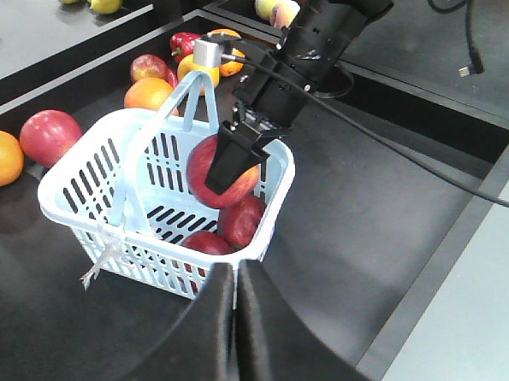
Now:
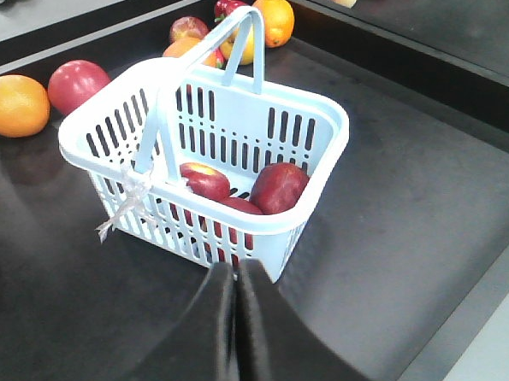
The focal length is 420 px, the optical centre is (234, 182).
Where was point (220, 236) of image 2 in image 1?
[190, 271]
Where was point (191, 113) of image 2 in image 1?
[157, 154]
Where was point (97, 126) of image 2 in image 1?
[72, 179]
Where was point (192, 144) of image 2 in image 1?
[161, 181]
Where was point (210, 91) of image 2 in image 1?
[172, 136]
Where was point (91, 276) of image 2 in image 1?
[79, 315]
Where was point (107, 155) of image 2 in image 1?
[83, 203]
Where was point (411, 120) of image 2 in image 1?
[356, 137]
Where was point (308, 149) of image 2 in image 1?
[263, 180]
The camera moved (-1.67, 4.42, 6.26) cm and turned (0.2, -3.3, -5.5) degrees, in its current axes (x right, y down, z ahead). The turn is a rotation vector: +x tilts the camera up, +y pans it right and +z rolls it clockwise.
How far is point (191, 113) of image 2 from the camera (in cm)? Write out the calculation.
In image 1: (157, 154)
Lens distortion: small
Without the rotation = (157, 154) rotated by (-0.2, 3.3, 5.5) degrees = (185, 150)
Disparity in y = 150 − 113 = 37 px
Pixels from centre = 150 − 182 = -32 px
Depth = (focal length × move down − pixels from centre × move ahead) ÷ disparity = (420 × 4.42 − (-32) × 6.26) ÷ 37 = (1856.4 − (-200.32)) ÷ 37 = 2056.72 ÷ 37 = 55.6 cm
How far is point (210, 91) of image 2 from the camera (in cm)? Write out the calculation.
In image 1: (172, 136)
Lens distortion: small
Without the rotation = (172, 136) rotated by (-0.2, 3.3, 5.5) degrees = (201, 133)
Disparity in y = 133 − 91 = 42 px
Pixels from centre = 133 − 182 = -49 px
Depth = (focal length × move down − pixels from centre × move ahead) ÷ disparity = (420 × 4.42 − (-49) × 6.26) ÷ 42 = (1856.4 − (-306.74)) ÷ 42 = 2163.14 ÷ 42 = 51.5 cm
